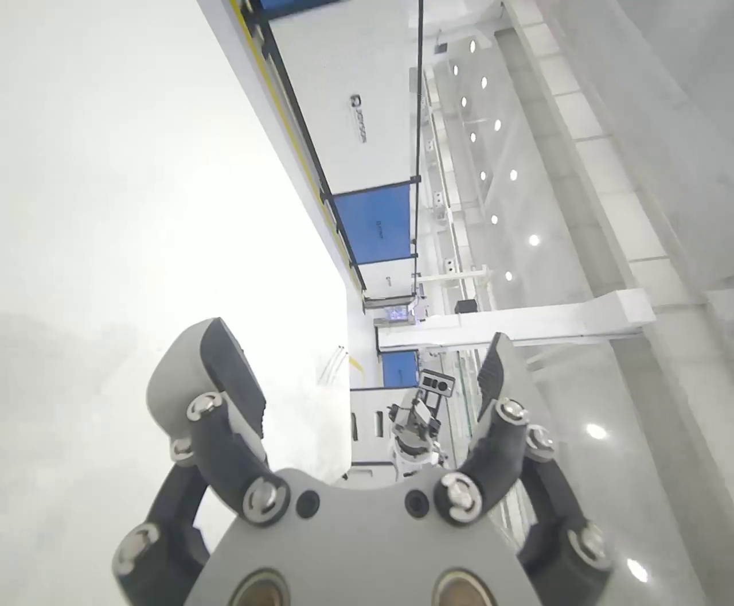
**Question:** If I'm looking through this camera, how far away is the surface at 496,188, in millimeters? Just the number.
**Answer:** 4588

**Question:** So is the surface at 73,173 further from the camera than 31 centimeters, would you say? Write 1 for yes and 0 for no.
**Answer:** 0

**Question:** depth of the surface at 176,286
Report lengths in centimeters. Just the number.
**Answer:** 23.5

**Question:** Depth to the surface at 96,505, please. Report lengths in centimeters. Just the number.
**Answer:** 15.4

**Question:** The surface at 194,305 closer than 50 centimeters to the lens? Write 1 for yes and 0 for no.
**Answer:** 1

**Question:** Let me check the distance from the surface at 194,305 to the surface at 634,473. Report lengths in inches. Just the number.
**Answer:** 157.3

